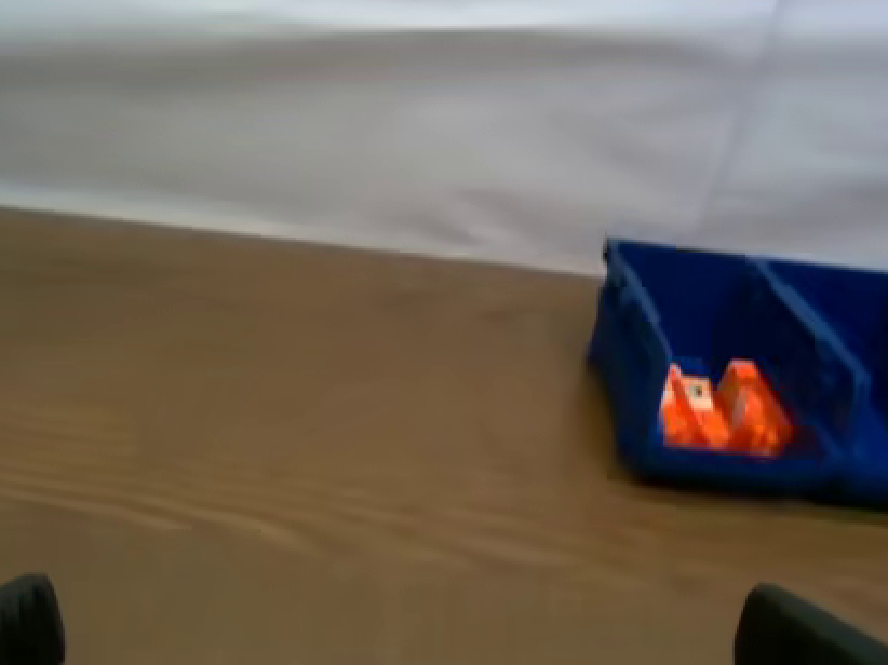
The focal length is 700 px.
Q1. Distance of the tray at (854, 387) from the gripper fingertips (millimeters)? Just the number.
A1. 333

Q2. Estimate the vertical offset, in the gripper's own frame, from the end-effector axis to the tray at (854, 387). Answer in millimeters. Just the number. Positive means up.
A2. -85

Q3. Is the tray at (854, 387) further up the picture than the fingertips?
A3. yes

